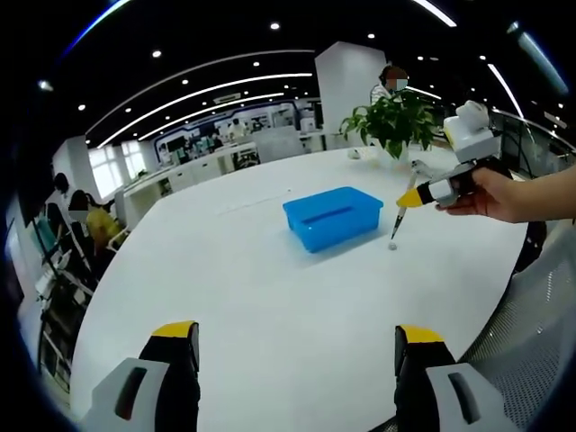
Prompt: Estimate the real-world distance between the spot at [393, 352] and the spot at [365, 272]. No need to be exact. Reply in plain English.
Response: Looks like 13 centimetres.

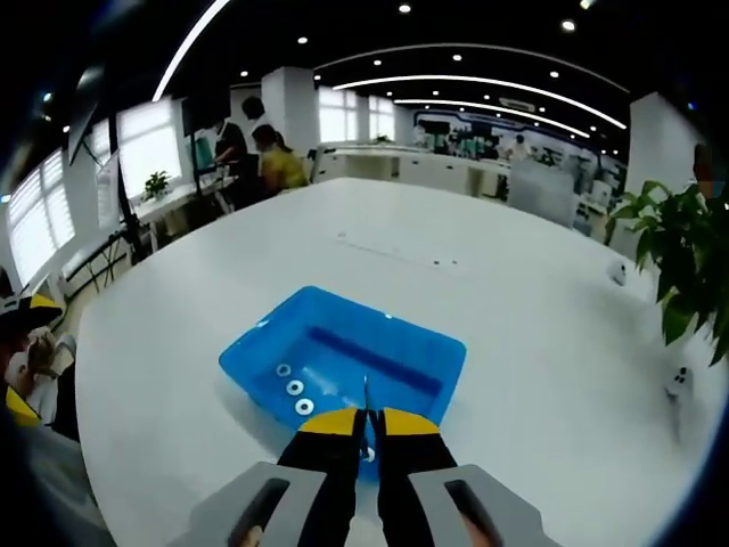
Prompt: Estimate the real-world distance between the spot at [216, 446] and the spot at [285, 293]. No need to be exact. Reply in plain English.
Response: Looks like 22 centimetres.

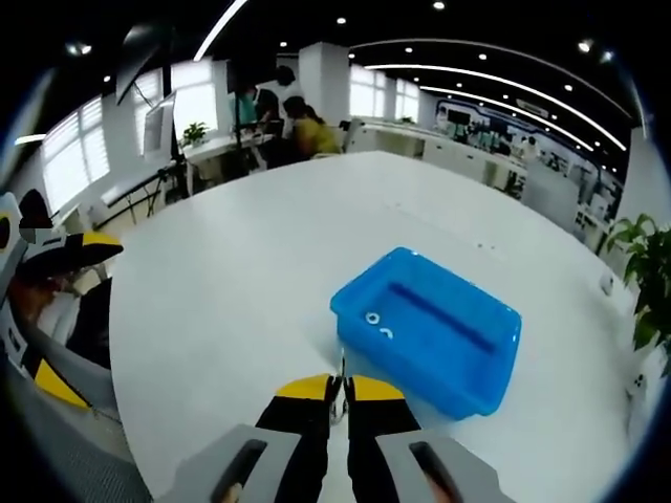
Prompt: Estimate the real-world distance between the spot at [277, 371] and the spot at [420, 331]. No need to be exact. Reply in plain English.
Response: Looks like 15 centimetres.

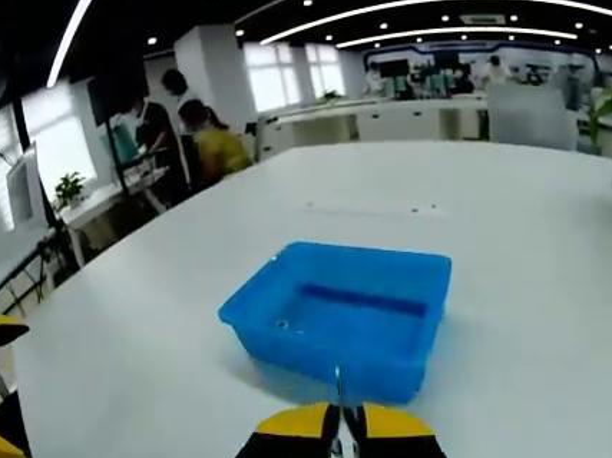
Prompt: Estimate the real-world distance between the spot at [215, 56] and the spot at [445, 365]. No need to be exact. Reply in plain English.
Response: Looks like 421 centimetres.

